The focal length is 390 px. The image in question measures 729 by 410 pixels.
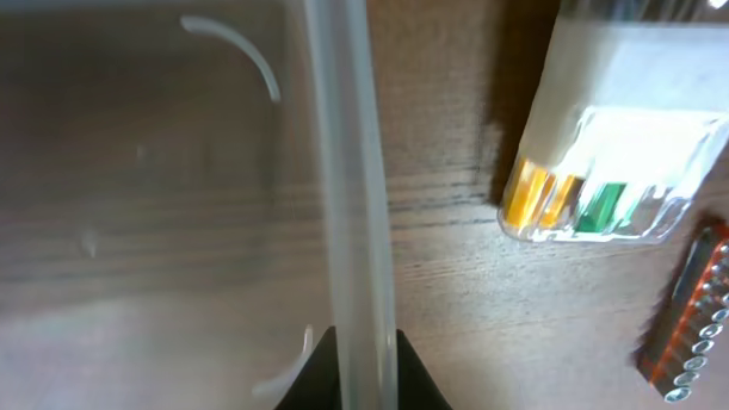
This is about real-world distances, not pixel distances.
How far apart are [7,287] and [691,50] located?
0.915 feet

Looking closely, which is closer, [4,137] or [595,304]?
[4,137]

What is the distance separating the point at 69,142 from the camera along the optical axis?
14.6 cm

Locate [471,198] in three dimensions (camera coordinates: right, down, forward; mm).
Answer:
(49, -3, 176)

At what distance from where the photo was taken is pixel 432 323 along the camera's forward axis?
0.701 ft

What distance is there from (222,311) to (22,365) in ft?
0.360

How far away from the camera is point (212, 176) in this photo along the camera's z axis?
0.158 meters

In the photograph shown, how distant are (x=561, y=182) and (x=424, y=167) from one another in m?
0.053

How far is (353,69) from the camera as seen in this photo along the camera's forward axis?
14.4 centimetres

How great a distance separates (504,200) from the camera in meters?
0.169

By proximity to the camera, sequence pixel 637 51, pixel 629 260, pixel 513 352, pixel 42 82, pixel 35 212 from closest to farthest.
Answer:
1. pixel 637 51
2. pixel 42 82
3. pixel 35 212
4. pixel 629 260
5. pixel 513 352

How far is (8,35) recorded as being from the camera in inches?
4.98

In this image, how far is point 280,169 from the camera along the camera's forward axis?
0.160 meters

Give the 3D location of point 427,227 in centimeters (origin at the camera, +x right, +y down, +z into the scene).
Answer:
(2.9, 1.0, 18.1)

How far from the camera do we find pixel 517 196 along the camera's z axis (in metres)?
0.161

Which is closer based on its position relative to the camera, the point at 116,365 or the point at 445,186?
the point at 445,186

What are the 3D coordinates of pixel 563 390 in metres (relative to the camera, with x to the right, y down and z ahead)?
(0.135, 0.125, 0.260)

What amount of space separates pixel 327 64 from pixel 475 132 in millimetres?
66

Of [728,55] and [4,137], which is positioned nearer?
[728,55]

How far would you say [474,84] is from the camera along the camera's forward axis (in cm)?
15.0

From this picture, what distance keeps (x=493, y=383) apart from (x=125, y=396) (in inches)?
8.68

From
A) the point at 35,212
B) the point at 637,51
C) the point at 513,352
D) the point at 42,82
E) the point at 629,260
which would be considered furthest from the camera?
the point at 513,352

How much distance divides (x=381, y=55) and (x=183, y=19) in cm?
6.9
